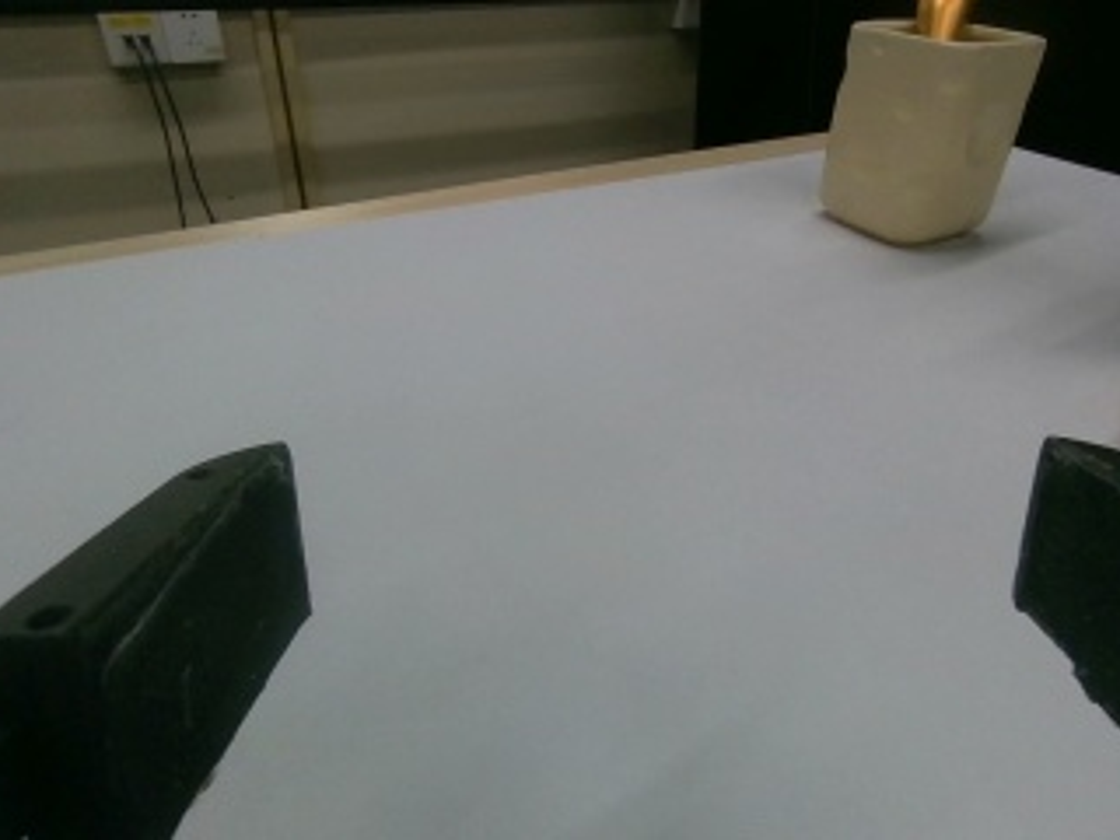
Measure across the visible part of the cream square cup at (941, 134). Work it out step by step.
True size: about 9.7 cm
Edge pixels: (834, 111), (1008, 149)
Size in the image = sqrt((1008 - 834)^2 + (149 - 111)^2) = 178 px
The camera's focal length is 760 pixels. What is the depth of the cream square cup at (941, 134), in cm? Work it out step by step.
Depth = focal length * true size / size in the image = 760 * 9.7 / 178 = 41.4 cm
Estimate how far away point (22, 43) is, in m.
1.120
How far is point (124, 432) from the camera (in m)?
0.268
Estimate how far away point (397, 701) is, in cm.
18.4
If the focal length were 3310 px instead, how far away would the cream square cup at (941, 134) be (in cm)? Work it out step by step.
Depth = focal length * true size / size in the image = 3310 * 9.7 / 178 = 180.4 cm
